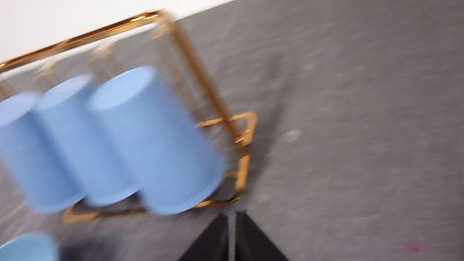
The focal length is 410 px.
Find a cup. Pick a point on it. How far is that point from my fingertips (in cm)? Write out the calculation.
Where the fingertips would meet: at (232, 226), depth ≈ 12.3 cm
Cup: at (177, 167), depth ≈ 33.0 cm
Ahead = object depth − fingertip depth = 33.0 − 12.3 = 20.7 cm
Right of the fingertips ≈ -4.3 cm
Down from the fingertips ≈ 0.2 cm
Total distance = √(ahead² + right² + down²) = √(20.7² + (-4.3)² + 0.2²) = 21.1 cm
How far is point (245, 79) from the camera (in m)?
0.533
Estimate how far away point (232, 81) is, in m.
0.545
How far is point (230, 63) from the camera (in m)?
0.584
